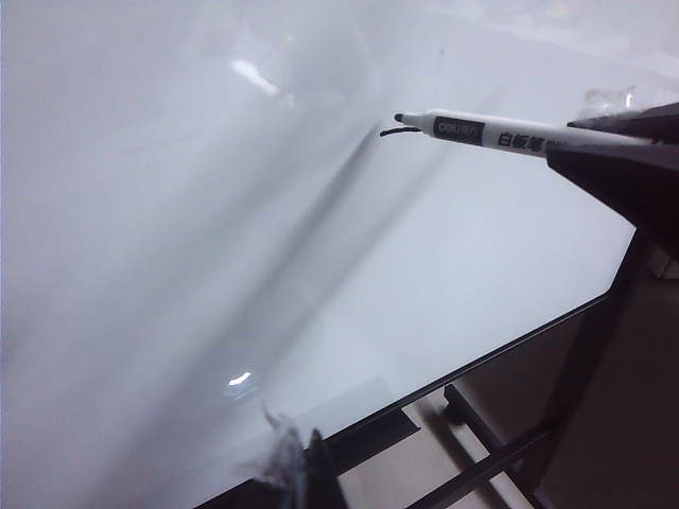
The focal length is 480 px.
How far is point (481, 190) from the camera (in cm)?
37.2
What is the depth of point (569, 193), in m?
0.435
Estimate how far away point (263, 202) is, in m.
0.278
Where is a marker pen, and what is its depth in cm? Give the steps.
Position in the image: (528, 138)
Opposite edges: (514, 152), (519, 119)
Size in the image = sqrt((519 - 514)^2 + (152 - 119)^2) = 33 px
Physical size: about 1.5 cm
Depth = focal length * physical size / size in the image = 480 * 1.5 / 33 = 21.8 cm
